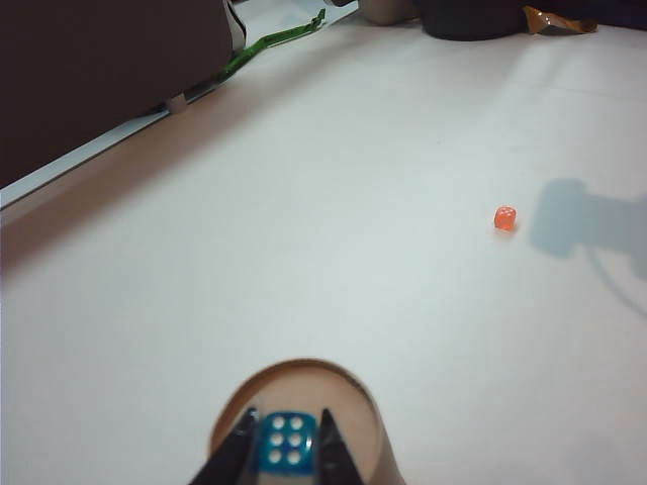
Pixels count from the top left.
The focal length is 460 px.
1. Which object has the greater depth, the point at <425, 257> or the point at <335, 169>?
The point at <335, 169> sits farther back.
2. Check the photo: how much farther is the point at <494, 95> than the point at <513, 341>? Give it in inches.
I'd say 8.7 inches.
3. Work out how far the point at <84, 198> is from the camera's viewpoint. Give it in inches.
Looks like 16.8 inches.
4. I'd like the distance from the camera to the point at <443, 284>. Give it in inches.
I'd say 11.6 inches.
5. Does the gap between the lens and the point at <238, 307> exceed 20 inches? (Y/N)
N
